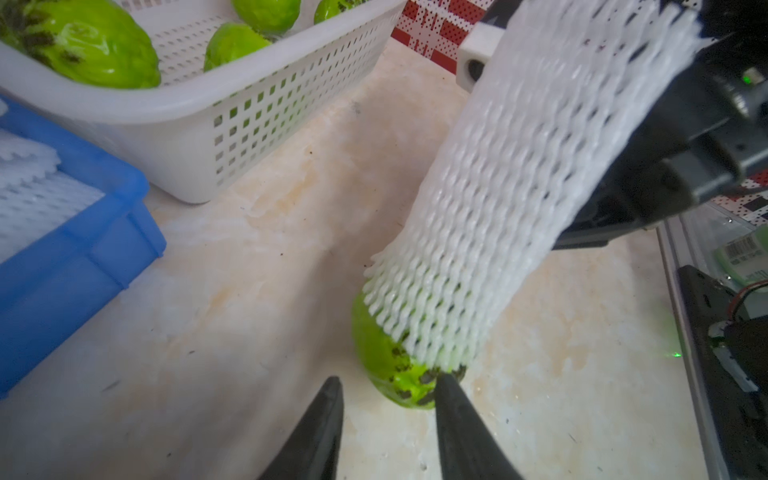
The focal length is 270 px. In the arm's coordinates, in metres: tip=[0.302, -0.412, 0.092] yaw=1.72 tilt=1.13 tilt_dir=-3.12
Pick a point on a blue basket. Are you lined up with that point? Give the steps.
Blue basket: pixel (70, 272)
Spot straight below the gripper: (355, 415)
Gap right in the image ≈ -0.135 m
Gap up in the image ≈ 0.043 m
Image right, in the arm's axes = (cos(yaw), sin(yaw)) = (cos(1.72), sin(1.72)) = (-0.149, 0.989)
Image up, in the arm's axes = (-sin(yaw), cos(yaw)) = (-0.989, -0.149)
Move = gap right · image right + gap up · image up = -0.135 · (-0.149, 0.989) + 0.043 · (-0.989, -0.149) = (-0.022, -0.140) m
Goal = tip + move = (0.302, -0.412) + (-0.022, -0.140) = (0.280, -0.552) m
Distance to move = √((-0.022)² + (-0.140)²) = 0.142 m
Lined up (within 0.02 m)? 0.142 ≥ 0.02, so no
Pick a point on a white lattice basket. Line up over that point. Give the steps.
White lattice basket: pixel (193, 131)
Spot straight below the gripper: (355, 415)
Gap right in the image ≈ -0.098 m
Gap up in the image ≈ 0.099 m
Image right, in the arm's axes = (cos(yaw), sin(yaw)) = (cos(1.72), sin(1.72)) = (-0.149, 0.989)
Image up, in the arm's axes = (-sin(yaw), cos(yaw)) = (-0.989, -0.149)
Move = gap right · image right + gap up · image up = -0.098 · (-0.149, 0.989) + 0.099 · (-0.989, -0.149) = (-0.083, -0.112) m
Goal = tip + move = (0.302, -0.412) + (-0.083, -0.112) = (0.219, -0.524) m
Distance to move = √((-0.083)² + (-0.112)²) = 0.139 m
Lined up before the move (within 0.02 m)? 0.139 ≥ 0.02, so no
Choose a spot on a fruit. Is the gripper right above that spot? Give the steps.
Fruit: pixel (236, 41)
Spot straight below the gripper: (355, 415)
Gap right in the image ≈ -0.109 m
Gap up in the image ≈ 0.195 m
Image right, in the arm's axes = (cos(yaw), sin(yaw)) = (cos(1.72), sin(1.72)) = (-0.149, 0.989)
Image up, in the arm's axes = (-sin(yaw), cos(yaw)) = (-0.989, -0.149)
Move = gap right · image right + gap up · image up = -0.109 · (-0.149, 0.989) + 0.195 · (-0.989, -0.149) = (-0.177, -0.137) m
Goal = tip + move = (0.302, -0.412) + (-0.177, -0.137) = (0.125, -0.549) m
Distance to move = √((-0.177)² + (-0.137)²) = 0.224 m
Lined up (within 0.02 m)? 0.224 ≥ 0.02, so no
